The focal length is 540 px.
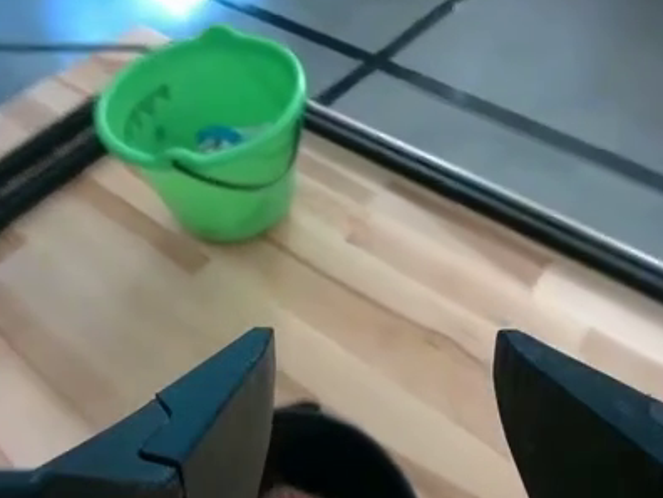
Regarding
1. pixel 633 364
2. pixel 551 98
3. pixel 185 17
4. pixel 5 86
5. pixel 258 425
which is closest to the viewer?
pixel 258 425

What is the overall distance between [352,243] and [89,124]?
352mm

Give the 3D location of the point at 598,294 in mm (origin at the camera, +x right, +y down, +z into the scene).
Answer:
(222, 38, 444)

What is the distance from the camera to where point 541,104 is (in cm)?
187.0

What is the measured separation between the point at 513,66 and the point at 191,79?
1795mm

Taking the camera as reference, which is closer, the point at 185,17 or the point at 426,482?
the point at 426,482

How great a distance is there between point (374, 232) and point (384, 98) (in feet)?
5.111

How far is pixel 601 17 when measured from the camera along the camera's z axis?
215.2cm

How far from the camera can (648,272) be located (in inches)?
17.15

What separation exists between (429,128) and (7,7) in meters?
2.113

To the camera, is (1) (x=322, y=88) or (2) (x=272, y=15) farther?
(2) (x=272, y=15)

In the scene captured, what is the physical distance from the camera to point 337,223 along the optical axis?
0.517 metres

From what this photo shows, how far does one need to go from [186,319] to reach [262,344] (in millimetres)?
389

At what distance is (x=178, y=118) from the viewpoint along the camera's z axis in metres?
0.514

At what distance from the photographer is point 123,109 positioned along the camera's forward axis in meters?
0.462

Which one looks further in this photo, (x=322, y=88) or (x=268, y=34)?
(x=268, y=34)

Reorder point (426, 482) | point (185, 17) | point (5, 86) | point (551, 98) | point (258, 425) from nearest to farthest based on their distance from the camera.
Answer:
point (258, 425)
point (426, 482)
point (551, 98)
point (5, 86)
point (185, 17)

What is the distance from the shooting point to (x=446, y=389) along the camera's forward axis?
1.331 feet

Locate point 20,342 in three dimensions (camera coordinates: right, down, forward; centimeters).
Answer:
(-26.5, 8.0, 46.7)

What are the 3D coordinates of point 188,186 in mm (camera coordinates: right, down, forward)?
(-108, -47, 417)

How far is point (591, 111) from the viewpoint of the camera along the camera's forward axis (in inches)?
71.75

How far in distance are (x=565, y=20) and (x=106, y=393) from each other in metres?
2.298

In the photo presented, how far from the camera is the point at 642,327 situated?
0.421m
